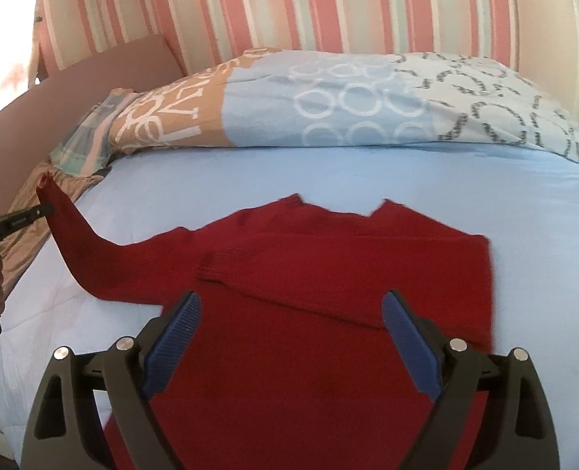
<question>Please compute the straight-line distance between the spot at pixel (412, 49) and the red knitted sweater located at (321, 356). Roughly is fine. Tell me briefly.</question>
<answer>My estimate is 149 centimetres.</answer>
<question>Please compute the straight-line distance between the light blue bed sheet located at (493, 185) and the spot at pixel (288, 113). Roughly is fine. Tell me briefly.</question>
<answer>My estimate is 46 centimetres.</answer>
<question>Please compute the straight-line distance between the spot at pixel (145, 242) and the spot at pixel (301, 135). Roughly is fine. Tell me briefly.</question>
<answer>My estimate is 40 centimetres.</answer>
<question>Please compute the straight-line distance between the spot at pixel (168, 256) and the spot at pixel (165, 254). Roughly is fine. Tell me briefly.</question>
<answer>My estimate is 1 centimetre.</answer>
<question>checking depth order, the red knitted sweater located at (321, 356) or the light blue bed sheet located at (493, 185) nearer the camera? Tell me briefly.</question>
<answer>The red knitted sweater is the nearer one.</answer>
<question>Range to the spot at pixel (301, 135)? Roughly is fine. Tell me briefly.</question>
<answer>I'd say 53 centimetres.</answer>
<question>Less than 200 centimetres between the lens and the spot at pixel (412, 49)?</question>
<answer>yes</answer>
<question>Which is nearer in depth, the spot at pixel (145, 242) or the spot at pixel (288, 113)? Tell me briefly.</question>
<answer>The spot at pixel (145, 242) is nearer the lens.</answer>
